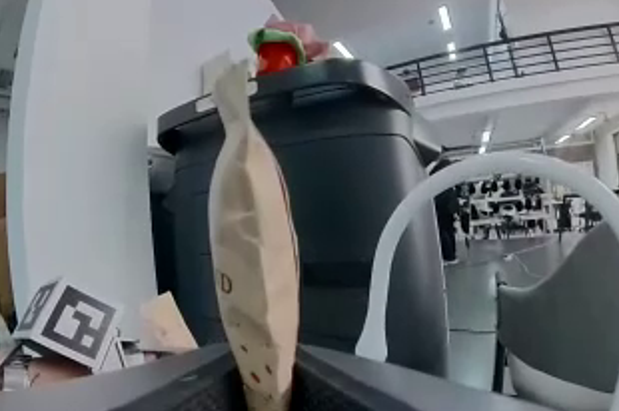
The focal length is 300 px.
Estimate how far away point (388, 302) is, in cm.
42.0
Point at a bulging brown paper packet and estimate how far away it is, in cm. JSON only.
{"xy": [250, 222], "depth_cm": 8.4}
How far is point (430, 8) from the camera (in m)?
4.790
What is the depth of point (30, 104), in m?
0.404
